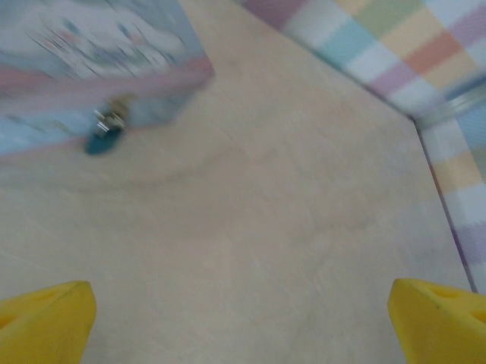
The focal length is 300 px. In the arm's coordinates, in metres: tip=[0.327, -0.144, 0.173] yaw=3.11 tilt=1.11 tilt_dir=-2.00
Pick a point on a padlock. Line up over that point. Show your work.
Padlock: at (102, 138)
Where the gripper would land: (100, 325)
Error right in the picture ≈ -0.033 m
Error up in the picture ≈ 0.124 m
Picture right, in the arm's axes = (cos(yaw), sin(yaw)) = (cos(3.11), sin(3.11)) = (-1.000, 0.032)
Picture up, in the arm's axes = (-sin(yaw), cos(yaw)) = (-0.032, -1.000)
Move = error right * picture right + error up * picture up = -0.033 * (-1.000, 0.032) + 0.124 * (-0.032, -1.000) = (0.029, -0.125) m
New position = tip + move = (0.327, -0.144) + (0.029, -0.125) = (0.356, -0.269) m
Length of the move = sqrt(0.029^2 + (-0.125)^2) = 0.128 m
Lined up already (within 0.02 m)? 0.128 >= 0.02, so no
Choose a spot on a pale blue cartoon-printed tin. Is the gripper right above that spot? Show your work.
Pale blue cartoon-printed tin: at (84, 68)
Where the gripper would land: (100, 325)
Error right in the picture ≈ -0.059 m
Error up in the picture ≈ 0.133 m
Picture right, in the arm's axes = (cos(yaw), sin(yaw)) = (cos(3.11), sin(3.11)) = (-1.000, 0.032)
Picture up, in the arm's axes = (-sin(yaw), cos(yaw)) = (-0.032, -1.000)
Move = error right * picture right + error up * picture up = -0.059 * (-1.000, 0.032) + 0.133 * (-0.032, -1.000) = (0.055, -0.135) m
New position = tip + move = (0.327, -0.144) + (0.055, -0.135) = (0.382, -0.279) m
Length of the move = sqrt(0.055^2 + (-0.135)^2) = 0.146 m
Lined up (within 0.02 m)? 0.146 >= 0.02, so no
